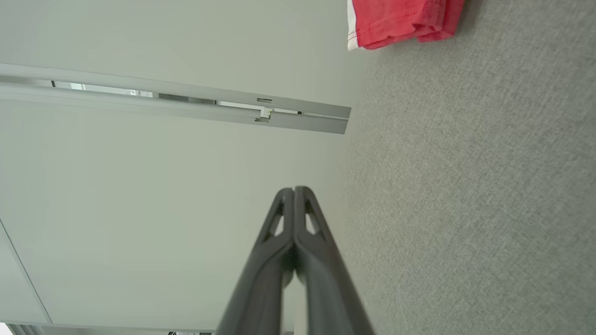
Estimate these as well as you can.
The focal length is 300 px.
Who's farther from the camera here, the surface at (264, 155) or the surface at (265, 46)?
Between the surface at (265, 46) and the surface at (264, 155), the one that lies farther from the camera is the surface at (264, 155).
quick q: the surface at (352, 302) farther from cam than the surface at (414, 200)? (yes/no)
No
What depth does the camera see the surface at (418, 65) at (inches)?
Along the camera's viewing axis, the surface at (418, 65) is 10.4 inches out.
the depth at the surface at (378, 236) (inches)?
The depth of the surface at (378, 236) is 11.8 inches.
